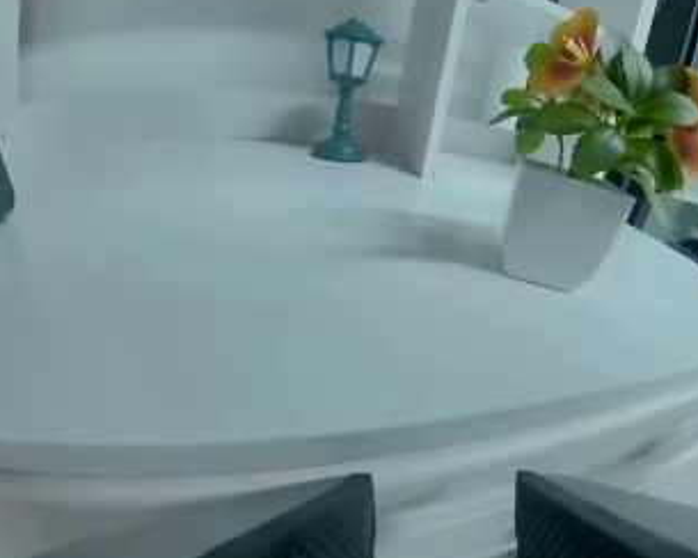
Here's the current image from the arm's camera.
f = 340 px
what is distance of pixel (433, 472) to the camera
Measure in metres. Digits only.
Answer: 0.104
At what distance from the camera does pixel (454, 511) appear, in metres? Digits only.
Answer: 0.106
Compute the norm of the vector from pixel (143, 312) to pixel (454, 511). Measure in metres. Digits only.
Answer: 0.147
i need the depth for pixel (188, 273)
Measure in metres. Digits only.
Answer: 0.173
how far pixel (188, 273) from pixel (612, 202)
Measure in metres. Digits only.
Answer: 0.217
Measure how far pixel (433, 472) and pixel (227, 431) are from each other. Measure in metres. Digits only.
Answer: 0.067
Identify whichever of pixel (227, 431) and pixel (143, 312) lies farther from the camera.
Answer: pixel (143, 312)
